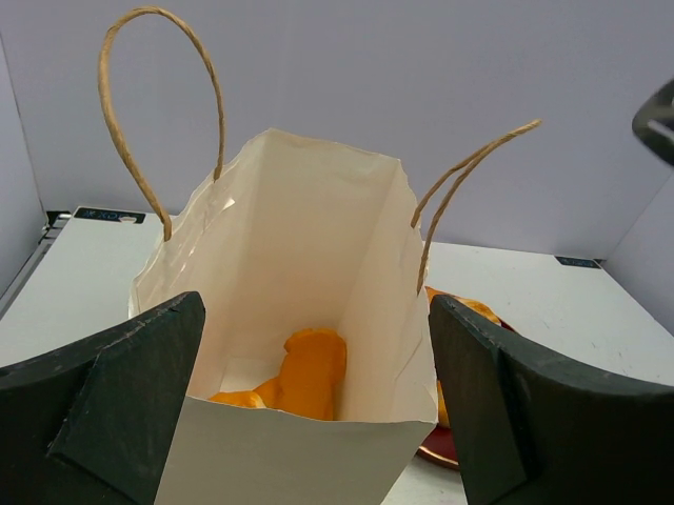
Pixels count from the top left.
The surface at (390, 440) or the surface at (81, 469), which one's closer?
the surface at (81, 469)
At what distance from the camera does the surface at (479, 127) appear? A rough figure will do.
0.73 m
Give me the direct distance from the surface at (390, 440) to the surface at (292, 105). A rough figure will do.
0.59 m
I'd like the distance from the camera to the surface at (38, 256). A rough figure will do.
0.64 m
